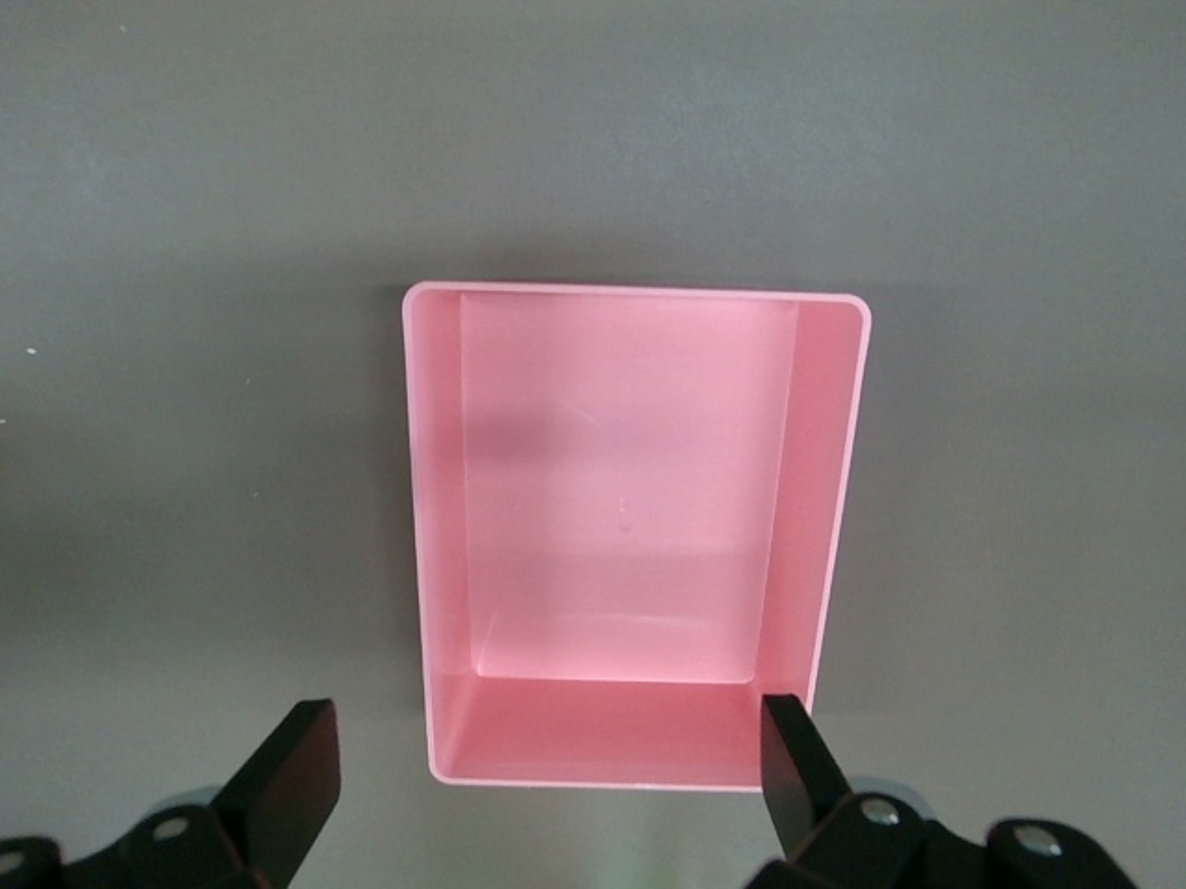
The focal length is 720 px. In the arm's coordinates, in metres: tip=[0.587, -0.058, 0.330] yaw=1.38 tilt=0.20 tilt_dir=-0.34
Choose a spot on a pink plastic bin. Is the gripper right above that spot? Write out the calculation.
Pink plastic bin: at (632, 452)
Going straight down, the gripper lands at: (590, 384)
Offset right in the picture ≈ 0.028 m
Offset up in the picture ≈ -0.049 m
Picture right, in the arm's axes = (cos(yaw), sin(yaw)) = (cos(1.38), sin(1.38)) = (0.190, 0.982)
Picture up, in the arm's axes = (-sin(yaw), cos(yaw)) = (-0.982, 0.190)
Move = offset right · picture right + offset up · picture up = 0.028 · (0.190, 0.982) + (-0.049) · (-0.982, 0.190) = (0.053, 0.018) m
New position = tip + move = (0.587, -0.058) + (0.053, 0.018) = (0.640, -0.040) m
Distance to move = √(0.053² + 0.018²) = 0.056 m
Lined up (within 0.02 m)? 0.056 ≥ 0.02, so no
